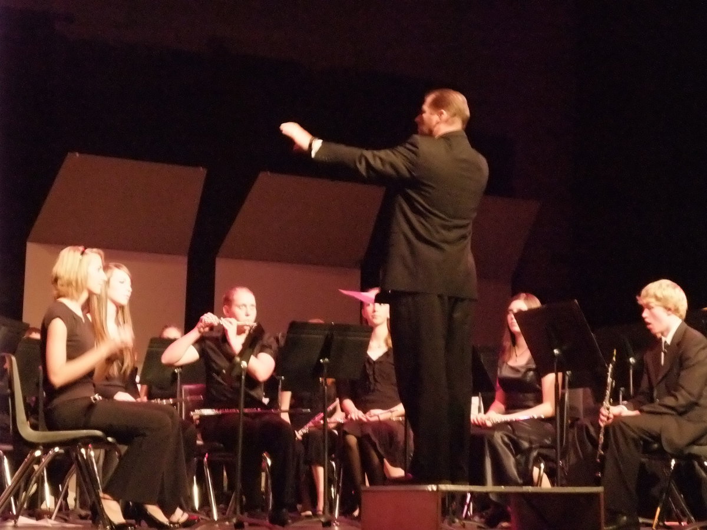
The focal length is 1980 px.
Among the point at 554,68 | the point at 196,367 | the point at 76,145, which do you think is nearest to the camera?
the point at 196,367

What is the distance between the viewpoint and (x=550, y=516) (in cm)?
753

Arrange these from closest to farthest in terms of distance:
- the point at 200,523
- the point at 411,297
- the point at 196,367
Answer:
the point at 411,297 < the point at 200,523 < the point at 196,367

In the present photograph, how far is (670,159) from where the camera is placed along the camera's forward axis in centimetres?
1512

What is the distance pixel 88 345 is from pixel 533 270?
395 inches

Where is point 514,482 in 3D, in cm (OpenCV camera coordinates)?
(91, 124, 1126)

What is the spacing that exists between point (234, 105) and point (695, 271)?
409 centimetres

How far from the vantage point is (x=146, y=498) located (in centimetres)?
866

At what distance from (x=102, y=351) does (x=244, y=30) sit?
8.70 metres

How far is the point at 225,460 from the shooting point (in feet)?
39.4

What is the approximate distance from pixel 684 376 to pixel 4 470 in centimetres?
430

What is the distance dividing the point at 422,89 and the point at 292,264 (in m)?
1.97

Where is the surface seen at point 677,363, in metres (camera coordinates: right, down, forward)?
(1.70, 0.52, 10.41)

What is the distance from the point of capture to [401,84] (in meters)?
17.5

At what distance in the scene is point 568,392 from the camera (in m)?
11.9

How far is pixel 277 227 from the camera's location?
1702cm

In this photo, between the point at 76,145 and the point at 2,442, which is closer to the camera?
the point at 2,442

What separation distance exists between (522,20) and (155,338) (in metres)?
8.48

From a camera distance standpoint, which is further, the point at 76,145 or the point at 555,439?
the point at 76,145

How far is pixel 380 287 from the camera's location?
7109 mm

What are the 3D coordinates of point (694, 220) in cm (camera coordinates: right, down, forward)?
(250, -33, 1455)

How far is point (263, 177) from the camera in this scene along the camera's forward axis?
1633 centimetres
